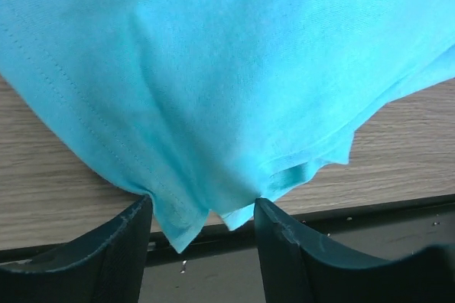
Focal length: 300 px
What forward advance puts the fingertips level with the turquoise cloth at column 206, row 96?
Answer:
23 millimeters.
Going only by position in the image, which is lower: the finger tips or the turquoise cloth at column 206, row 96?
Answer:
The finger tips.
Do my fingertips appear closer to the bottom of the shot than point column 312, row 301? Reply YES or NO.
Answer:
NO.
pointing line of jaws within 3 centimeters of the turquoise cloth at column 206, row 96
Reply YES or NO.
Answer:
NO.
